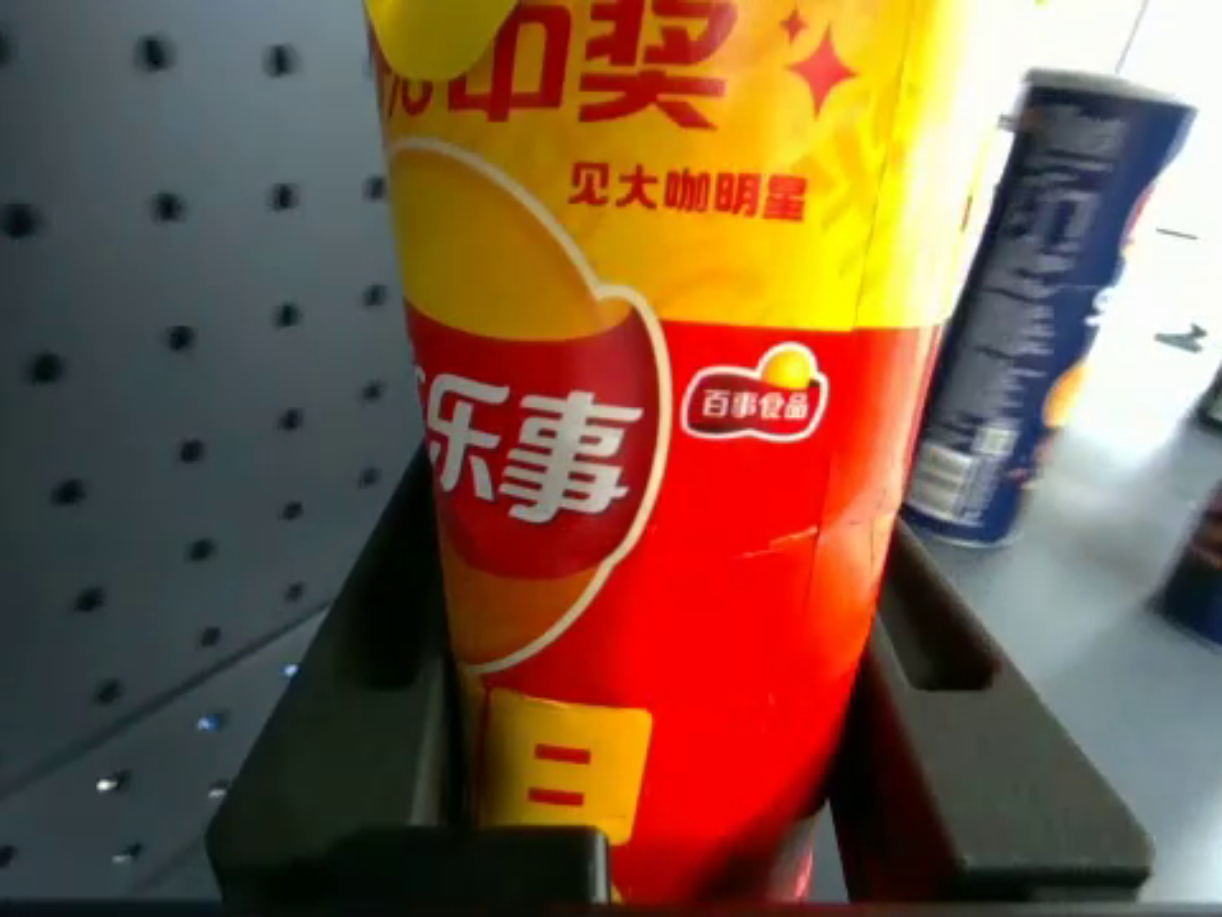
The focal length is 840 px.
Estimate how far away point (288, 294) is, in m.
0.18
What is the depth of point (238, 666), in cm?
21.2
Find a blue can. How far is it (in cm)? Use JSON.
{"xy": [1101, 138], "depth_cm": 31.5}
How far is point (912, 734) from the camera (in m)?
0.08
